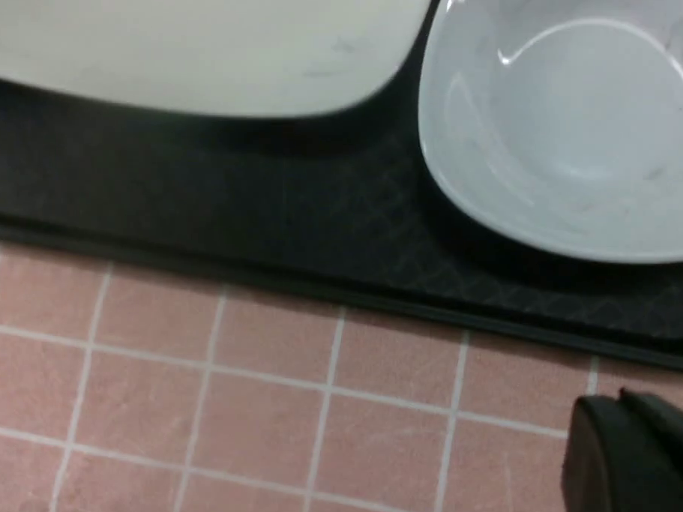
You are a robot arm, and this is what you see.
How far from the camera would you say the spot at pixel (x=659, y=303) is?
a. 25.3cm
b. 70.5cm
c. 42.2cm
a
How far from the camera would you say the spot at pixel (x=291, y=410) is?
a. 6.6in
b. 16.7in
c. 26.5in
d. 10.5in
d
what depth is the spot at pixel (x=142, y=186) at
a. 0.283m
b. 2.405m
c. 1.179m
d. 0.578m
a
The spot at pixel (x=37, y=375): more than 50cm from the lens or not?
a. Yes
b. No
b
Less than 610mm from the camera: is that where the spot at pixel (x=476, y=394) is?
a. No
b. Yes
b
